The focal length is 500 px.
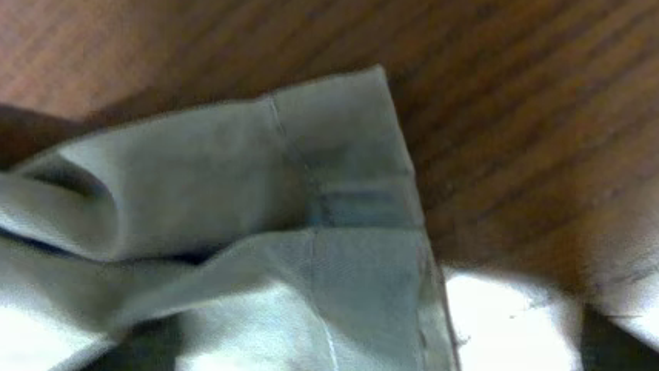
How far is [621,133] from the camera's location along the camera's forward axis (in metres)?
0.076

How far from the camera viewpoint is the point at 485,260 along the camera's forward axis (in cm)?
9.1

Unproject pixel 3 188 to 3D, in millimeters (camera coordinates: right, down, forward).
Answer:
(-62, 0, 101)

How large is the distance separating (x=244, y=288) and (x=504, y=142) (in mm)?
52

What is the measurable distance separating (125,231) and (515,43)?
0.077 m

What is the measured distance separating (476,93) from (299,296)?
4.7 cm

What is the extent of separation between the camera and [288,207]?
9.1 centimetres

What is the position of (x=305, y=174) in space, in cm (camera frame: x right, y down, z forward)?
(-0.4, -0.2, 8.8)

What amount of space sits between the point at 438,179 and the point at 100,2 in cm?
6.8

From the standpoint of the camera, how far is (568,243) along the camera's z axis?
0.085 m

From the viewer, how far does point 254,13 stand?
0.084m

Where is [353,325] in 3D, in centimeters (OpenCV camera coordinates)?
(0.5, 2.5, 9.1)

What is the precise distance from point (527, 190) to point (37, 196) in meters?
0.091

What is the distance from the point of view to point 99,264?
101 millimetres

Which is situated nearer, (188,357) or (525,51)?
(525,51)

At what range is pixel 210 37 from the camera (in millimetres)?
88

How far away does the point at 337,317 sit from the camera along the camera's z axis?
91 millimetres

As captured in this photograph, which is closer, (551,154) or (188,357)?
(551,154)

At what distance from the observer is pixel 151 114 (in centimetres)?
9.7

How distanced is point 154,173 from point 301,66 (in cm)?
3.3
